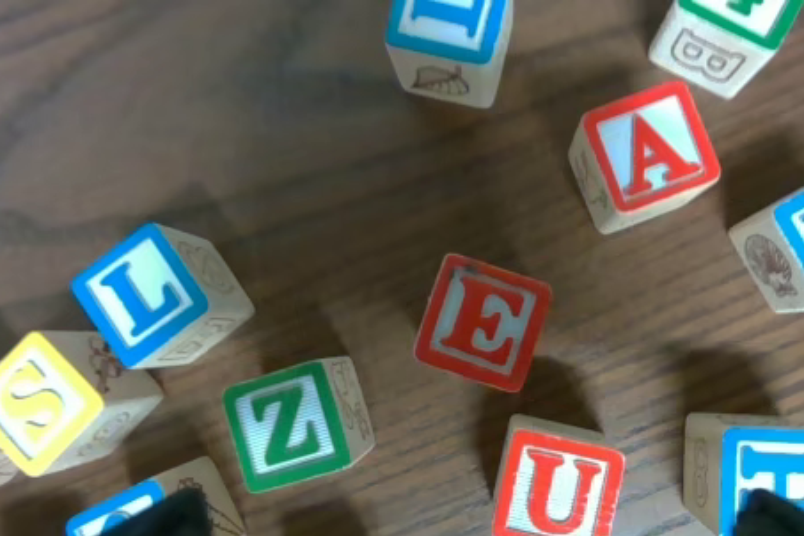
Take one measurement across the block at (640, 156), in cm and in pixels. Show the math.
Actual size: about 3.2 cm
Opposite edges: (618, 99), (663, 211)
Size in pixels = sqrt((663 - 618)^2 + (211 - 99)^2) = 121 px
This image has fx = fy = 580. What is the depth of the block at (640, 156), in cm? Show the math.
Depth = focal length * actual size / size in pixels = 580 * 3.2 / 121 = 15.3 cm
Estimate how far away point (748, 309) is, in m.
0.178
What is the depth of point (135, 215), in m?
0.189
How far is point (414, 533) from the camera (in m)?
0.181
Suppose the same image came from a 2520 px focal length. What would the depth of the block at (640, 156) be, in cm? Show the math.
Depth = focal length * actual size / size in pixels = 2520 * 3.2 / 121 = 66.6 cm
